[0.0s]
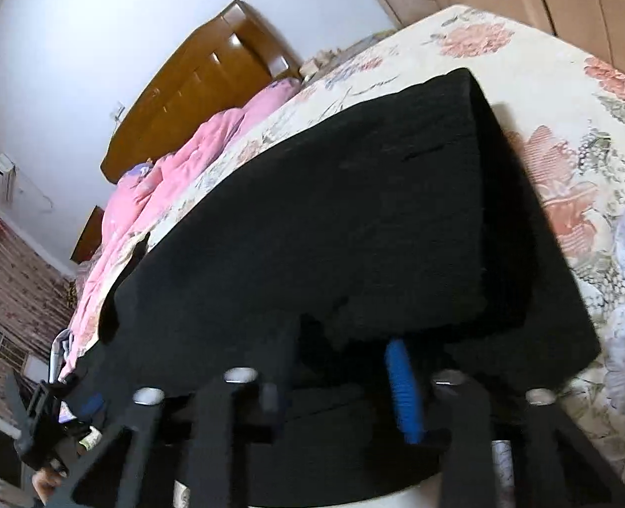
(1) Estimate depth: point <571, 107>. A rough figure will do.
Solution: 124 mm
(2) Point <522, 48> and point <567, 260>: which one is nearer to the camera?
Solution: Point <567, 260>
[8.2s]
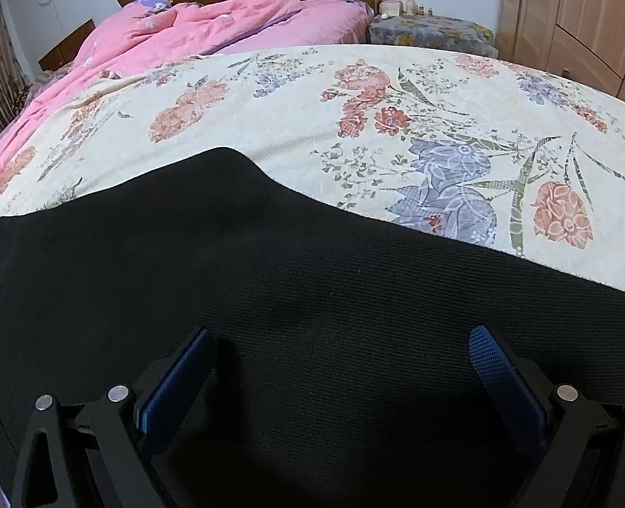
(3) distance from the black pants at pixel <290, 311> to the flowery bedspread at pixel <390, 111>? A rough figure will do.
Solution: 176 mm
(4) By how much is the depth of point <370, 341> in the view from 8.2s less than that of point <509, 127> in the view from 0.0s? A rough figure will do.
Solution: 49 mm
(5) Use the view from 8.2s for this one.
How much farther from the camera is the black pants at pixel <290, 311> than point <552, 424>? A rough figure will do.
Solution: 67 mm
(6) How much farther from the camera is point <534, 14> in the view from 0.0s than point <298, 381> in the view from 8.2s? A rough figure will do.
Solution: 68 mm
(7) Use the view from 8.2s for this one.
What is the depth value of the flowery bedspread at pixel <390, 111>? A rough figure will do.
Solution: 212 mm
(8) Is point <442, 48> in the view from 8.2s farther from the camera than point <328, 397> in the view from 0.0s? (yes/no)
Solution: Yes
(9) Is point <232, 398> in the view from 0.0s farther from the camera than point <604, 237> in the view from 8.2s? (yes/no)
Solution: No
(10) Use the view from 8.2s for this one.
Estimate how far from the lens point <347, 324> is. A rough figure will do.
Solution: 110 mm
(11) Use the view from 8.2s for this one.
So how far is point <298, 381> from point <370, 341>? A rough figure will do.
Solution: 30 mm
